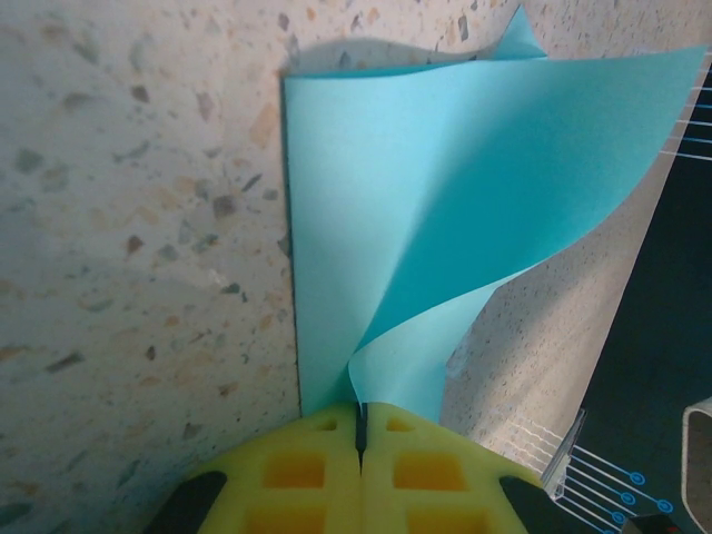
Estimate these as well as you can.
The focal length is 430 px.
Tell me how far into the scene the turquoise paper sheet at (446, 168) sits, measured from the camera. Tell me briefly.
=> Depth: 3.4in.
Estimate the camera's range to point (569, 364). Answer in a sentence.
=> Point (569, 364) sits about 13.5in away.
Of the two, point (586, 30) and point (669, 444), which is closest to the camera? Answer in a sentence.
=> That would be point (586, 30).
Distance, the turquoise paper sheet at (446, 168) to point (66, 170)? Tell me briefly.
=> Looks like 2.5in.
